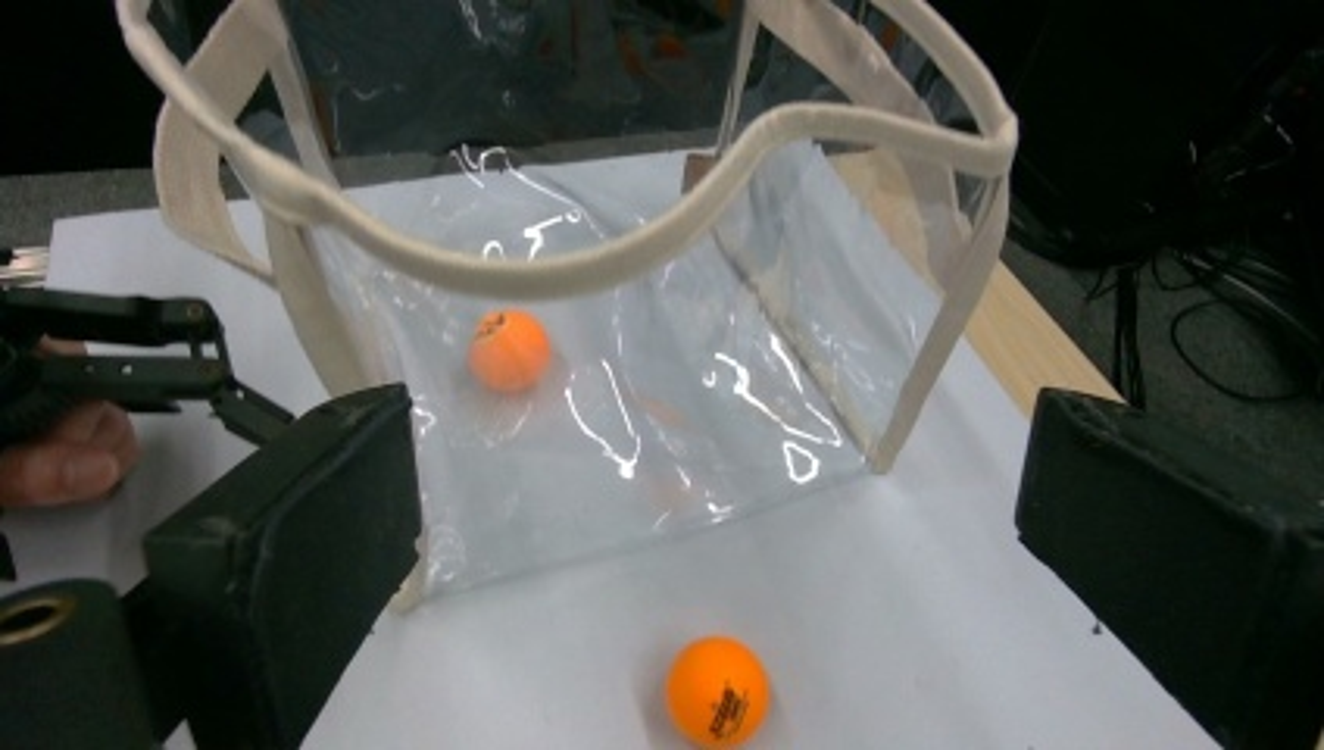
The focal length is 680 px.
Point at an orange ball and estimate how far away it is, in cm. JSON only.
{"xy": [719, 695], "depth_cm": 24.7}
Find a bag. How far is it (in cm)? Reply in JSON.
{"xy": [741, 245], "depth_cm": 44.2}
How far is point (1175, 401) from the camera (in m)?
1.28
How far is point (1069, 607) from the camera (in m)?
0.32
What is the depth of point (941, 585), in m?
0.32
